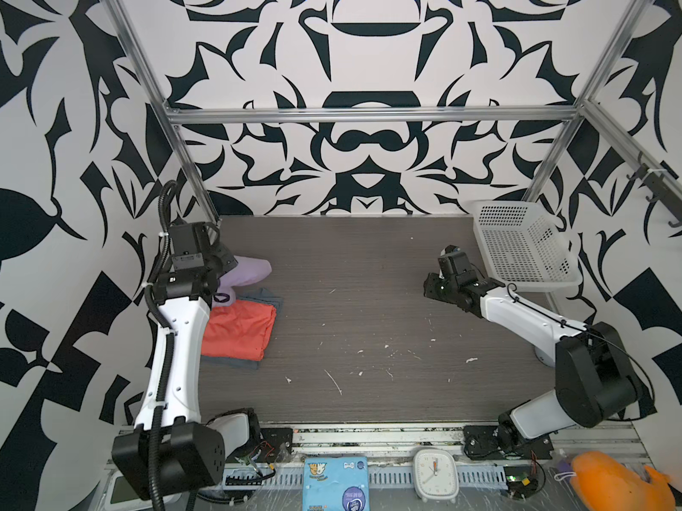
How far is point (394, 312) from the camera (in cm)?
97.6
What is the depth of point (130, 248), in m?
0.832
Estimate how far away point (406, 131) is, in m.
1.020
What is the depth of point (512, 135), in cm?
102.7
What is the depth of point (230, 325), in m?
0.890
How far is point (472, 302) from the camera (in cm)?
65.6
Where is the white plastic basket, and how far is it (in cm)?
(522, 248), 113.9 cm
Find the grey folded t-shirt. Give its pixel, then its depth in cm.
(270, 297), 100.6 cm
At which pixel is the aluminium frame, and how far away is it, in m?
(175, 117), 0.944 m
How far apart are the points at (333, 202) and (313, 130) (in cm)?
29.8
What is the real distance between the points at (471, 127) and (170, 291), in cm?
93.9
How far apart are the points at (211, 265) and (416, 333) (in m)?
0.590
